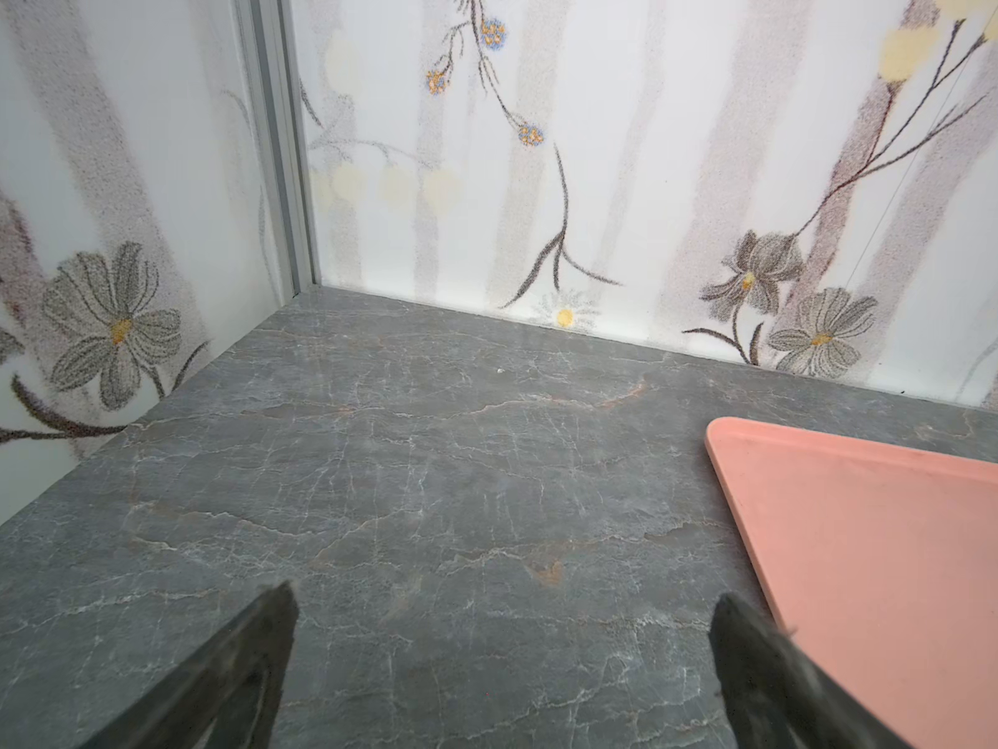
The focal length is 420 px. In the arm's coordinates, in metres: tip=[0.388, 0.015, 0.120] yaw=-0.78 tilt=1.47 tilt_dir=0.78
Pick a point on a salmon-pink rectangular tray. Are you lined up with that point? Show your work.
Salmon-pink rectangular tray: at (918, 555)
Going straight down, the gripper lands: below the image
Gap right in the image ≈ 0.283 m
Gap up in the image ≈ 0.108 m
Image right, in the arm's axes = (cos(yaw), sin(yaw)) = (cos(-0.78), sin(-0.78)) = (0.711, -0.703)
Image up, in the arm's axes = (-sin(yaw), cos(yaw)) = (0.703, 0.711)
Move = gap right · image right + gap up · image up = 0.283 · (0.711, -0.703) + 0.108 · (0.703, 0.711) = (0.277, -0.122) m
New position = tip + move = (0.388, 0.015) + (0.277, -0.122) = (0.665, -0.107) m
Length of the move = √(0.277² + (-0.122)²) = 0.303 m
Lined up (within 0.02 m)? 0.303 ≥ 0.02, so no
